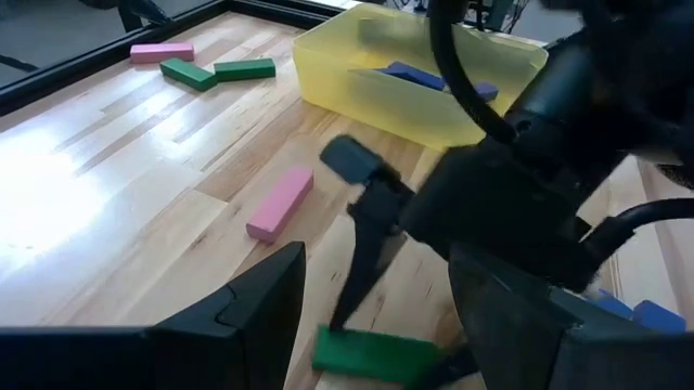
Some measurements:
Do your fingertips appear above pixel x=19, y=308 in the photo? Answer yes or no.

Yes.

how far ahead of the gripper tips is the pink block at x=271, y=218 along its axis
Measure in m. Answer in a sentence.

The forward offset of the pink block at x=271, y=218 from the gripper's fingertips along the approach axis is 0.155 metres.

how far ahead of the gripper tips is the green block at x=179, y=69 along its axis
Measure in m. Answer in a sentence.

The forward offset of the green block at x=179, y=69 from the gripper's fingertips along the approach axis is 0.358 metres.

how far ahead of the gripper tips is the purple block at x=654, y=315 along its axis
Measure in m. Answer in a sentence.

The forward offset of the purple block at x=654, y=315 from the gripper's fingertips along the approach axis is 0.100 metres.

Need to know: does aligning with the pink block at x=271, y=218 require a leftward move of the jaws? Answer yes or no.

yes

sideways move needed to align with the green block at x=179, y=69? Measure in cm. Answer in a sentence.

The TCP must translate sideways to align with the green block at x=179, y=69, by 22.0 centimetres to the left.

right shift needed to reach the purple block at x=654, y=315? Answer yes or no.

yes

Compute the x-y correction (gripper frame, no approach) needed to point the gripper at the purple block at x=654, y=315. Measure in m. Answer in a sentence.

It's 0.197 metres to the right and 0.101 metres down in the gripper's frame.

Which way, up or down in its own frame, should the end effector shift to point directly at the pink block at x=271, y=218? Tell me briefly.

Shift down.

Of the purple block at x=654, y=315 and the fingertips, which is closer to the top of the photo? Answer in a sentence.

The fingertips are nearer the top of the photo than the purple block at x=654, y=315.

